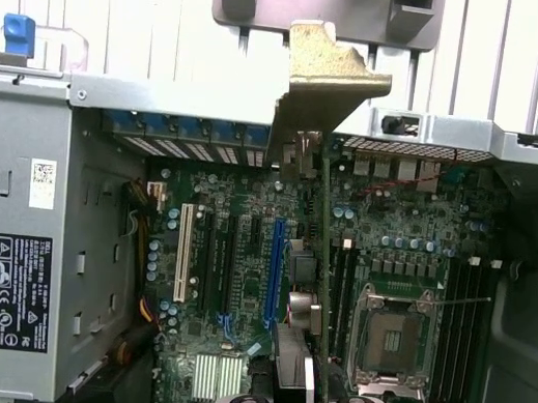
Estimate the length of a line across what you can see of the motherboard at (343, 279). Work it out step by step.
True size ≈ 27.9 cm
Opposite edges: (145, 285), (452, 277)
Size in pixels = √((452 - 145)² + (285 - 277)²) = 307 px
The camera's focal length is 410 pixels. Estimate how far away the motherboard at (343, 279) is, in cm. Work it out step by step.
Depth = focal length × true size / size in pixels = 410 × 27.9 / 307 = 37.3 cm
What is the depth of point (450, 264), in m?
0.373
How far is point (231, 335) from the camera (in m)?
0.372
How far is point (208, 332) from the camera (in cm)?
37.1
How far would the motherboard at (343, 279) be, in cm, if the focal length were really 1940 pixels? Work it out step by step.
Depth = focal length × true size / size in pixels = 1940 × 27.9 / 307 = 176.3 cm
